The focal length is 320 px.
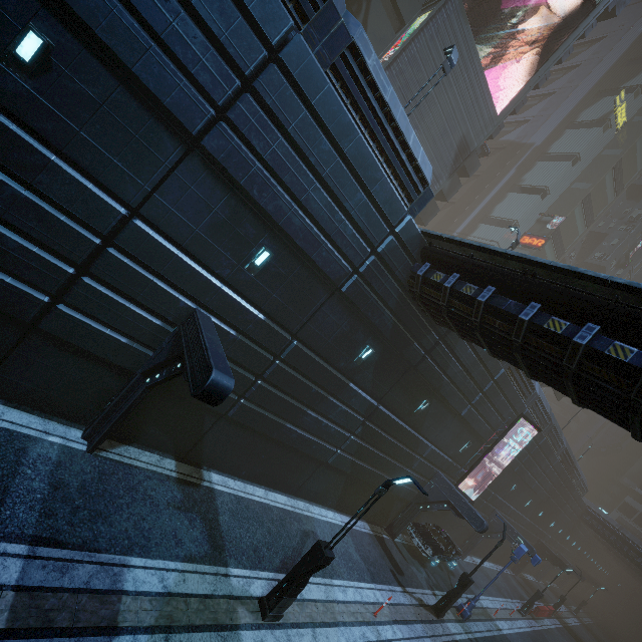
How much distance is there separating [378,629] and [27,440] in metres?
13.3

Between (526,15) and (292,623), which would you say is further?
(526,15)

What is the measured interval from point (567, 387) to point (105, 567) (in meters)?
11.6

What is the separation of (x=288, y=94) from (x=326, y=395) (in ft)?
33.2

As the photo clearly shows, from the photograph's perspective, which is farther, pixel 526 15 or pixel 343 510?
pixel 526 15

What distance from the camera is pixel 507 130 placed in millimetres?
55156

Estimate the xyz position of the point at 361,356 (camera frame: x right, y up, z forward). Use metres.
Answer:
(1.66, -1.46, 13.13)

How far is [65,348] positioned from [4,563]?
464cm

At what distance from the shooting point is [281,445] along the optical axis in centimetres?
1341

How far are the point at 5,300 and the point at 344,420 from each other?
11.8 m

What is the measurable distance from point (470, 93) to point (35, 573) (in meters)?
31.1

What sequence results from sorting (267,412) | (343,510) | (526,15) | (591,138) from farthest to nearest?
(591,138)
(526,15)
(343,510)
(267,412)

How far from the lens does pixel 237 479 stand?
12977mm

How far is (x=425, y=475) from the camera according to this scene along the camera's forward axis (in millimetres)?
19406

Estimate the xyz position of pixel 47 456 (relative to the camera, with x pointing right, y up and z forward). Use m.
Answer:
(-6.84, -3.40, 8.03)

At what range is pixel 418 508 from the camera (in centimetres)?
1952

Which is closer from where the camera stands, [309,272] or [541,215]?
[309,272]

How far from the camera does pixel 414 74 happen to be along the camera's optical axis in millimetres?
20438

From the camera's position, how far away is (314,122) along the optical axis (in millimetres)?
8688

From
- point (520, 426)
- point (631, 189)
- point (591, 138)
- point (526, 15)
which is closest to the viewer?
point (520, 426)

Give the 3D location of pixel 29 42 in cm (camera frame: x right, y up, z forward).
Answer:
(-546, 522, 602)

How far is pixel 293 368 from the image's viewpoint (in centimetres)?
1202

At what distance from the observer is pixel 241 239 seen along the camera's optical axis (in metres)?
9.28
